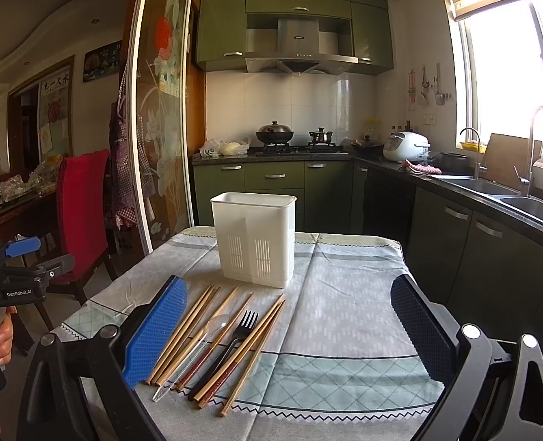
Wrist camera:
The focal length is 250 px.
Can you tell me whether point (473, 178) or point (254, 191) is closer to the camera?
The closer one is point (473, 178).
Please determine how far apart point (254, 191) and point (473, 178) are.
approx 1.53m
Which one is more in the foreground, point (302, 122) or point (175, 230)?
I'd say point (175, 230).
